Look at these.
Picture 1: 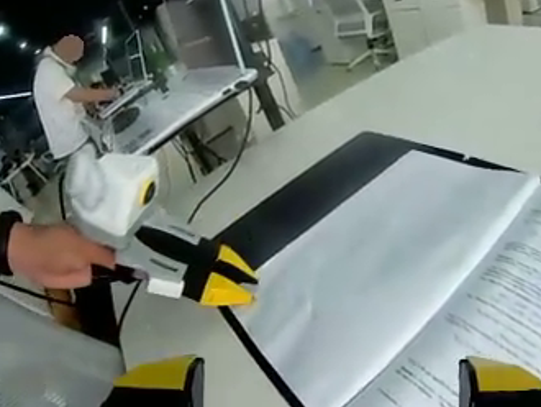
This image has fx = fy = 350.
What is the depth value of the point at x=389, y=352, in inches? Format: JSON {"value_in": 8.3}
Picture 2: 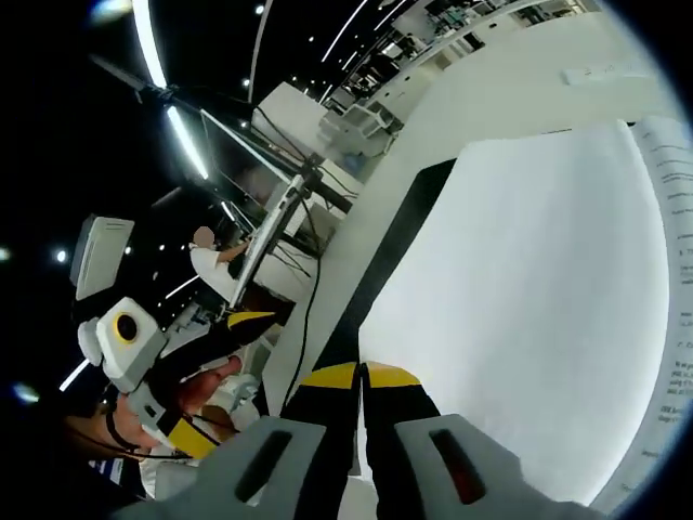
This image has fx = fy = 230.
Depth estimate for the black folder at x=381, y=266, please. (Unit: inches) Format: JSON {"value_in": 10.3}
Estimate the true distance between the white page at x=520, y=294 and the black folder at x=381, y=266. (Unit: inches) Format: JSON {"value_in": 6.6}
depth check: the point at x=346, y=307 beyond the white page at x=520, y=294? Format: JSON {"value": true}
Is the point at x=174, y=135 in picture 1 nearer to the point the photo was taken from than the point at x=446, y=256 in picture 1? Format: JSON {"value": false}
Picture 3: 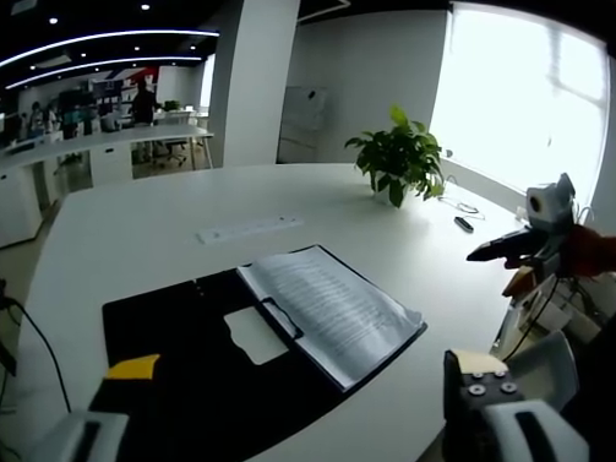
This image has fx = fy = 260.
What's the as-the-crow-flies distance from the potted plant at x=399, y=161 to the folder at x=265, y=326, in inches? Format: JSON {"value_in": 29.2}
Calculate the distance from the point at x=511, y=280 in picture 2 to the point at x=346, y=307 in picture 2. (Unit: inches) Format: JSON {"value_in": 7.6}
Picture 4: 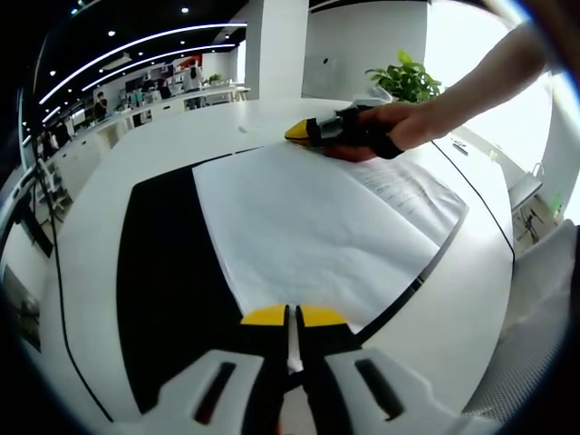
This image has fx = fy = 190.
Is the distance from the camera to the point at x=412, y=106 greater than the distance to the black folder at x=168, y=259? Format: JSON {"value": true}
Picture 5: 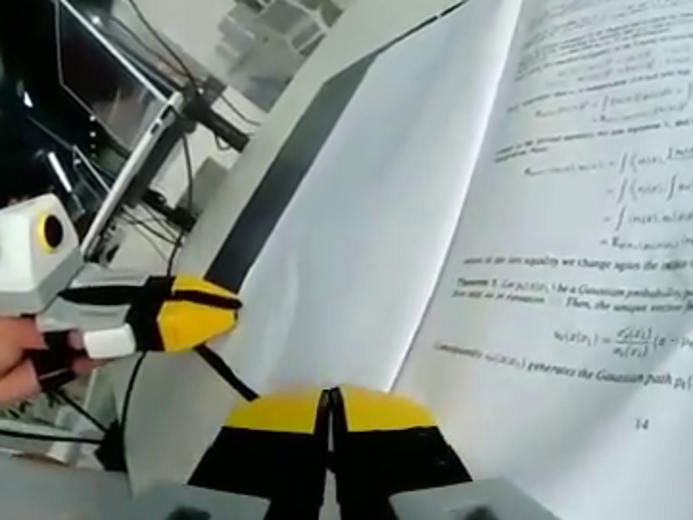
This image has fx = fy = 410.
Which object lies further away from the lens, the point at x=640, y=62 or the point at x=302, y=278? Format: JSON {"value": "point at x=302, y=278"}
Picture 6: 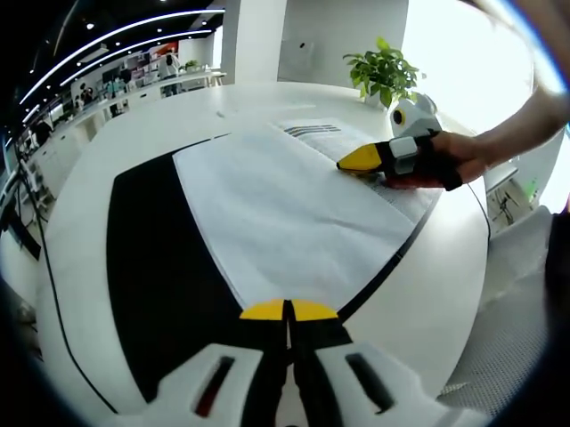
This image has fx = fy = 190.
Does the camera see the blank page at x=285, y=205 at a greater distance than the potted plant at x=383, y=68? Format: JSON {"value": false}
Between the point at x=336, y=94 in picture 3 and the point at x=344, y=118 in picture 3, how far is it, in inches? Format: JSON {"value_in": 14.1}
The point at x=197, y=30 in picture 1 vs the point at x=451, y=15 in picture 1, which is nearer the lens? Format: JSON {"value": "point at x=197, y=30 in picture 1"}
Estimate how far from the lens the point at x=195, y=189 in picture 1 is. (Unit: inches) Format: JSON {"value_in": 23.5}
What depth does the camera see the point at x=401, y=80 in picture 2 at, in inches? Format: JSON {"value_in": 72.6}
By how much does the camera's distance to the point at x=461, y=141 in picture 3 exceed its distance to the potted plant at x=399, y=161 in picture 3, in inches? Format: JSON {"value_in": 47.9}
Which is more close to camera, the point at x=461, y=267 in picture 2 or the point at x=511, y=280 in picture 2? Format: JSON {"value": "point at x=511, y=280 in picture 2"}
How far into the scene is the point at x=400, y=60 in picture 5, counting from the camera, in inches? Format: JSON {"value_in": 11.4}
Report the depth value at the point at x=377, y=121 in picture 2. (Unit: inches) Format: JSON {"value_in": 99.6}
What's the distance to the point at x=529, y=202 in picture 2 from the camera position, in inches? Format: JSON {"value_in": 5.0}
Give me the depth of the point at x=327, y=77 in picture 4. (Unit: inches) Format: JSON {"value_in": 99.2}
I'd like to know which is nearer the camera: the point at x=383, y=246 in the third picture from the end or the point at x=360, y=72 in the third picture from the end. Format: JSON {"value": "point at x=383, y=246 in the third picture from the end"}
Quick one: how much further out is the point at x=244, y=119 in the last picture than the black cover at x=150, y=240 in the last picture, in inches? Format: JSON {"value_in": 8.7}
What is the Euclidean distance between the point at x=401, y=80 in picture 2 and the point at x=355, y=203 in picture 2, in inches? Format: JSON {"value_in": 93.0}
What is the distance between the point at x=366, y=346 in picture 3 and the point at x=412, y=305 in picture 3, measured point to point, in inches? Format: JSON {"value_in": 6.5}
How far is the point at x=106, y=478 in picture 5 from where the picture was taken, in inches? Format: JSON {"value_in": 9.9}
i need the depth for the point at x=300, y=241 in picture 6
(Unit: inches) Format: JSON {"value_in": 6.1}
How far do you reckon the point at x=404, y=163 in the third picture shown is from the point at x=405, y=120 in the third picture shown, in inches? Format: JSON {"value_in": 7.8}
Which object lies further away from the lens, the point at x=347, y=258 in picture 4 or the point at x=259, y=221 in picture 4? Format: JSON {"value": "point at x=259, y=221 in picture 4"}
